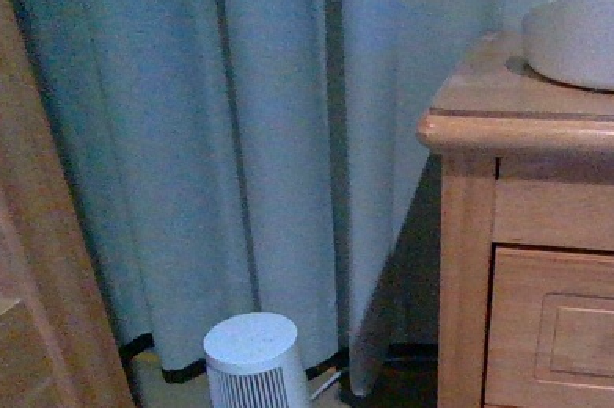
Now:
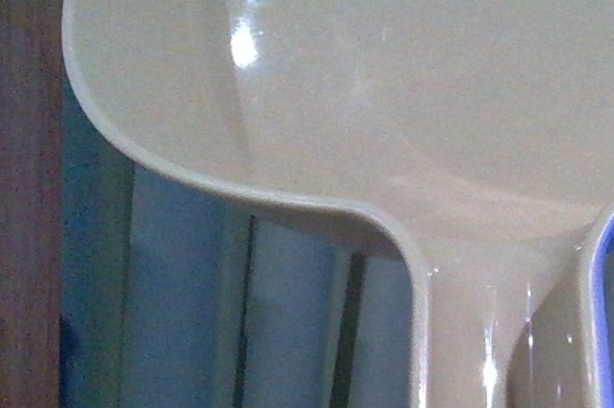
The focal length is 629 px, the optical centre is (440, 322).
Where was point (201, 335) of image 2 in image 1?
[170, 13]
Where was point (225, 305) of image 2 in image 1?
out of view
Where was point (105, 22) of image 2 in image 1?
out of view
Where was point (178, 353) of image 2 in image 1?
[149, 38]
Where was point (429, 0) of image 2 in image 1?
out of view
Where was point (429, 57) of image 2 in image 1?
out of view
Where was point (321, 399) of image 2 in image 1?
[317, 74]
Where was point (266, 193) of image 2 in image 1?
moved
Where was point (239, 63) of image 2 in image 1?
out of view
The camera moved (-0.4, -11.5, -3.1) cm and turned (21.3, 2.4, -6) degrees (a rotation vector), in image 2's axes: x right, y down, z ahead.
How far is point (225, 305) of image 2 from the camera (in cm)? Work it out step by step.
Match in image 1: out of view, so can't triangulate
Depth by eye ~ 78.9 cm
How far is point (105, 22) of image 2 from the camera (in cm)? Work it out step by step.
Match in image 1: out of view, so can't triangulate
Depth by eye ~ 16.0 cm
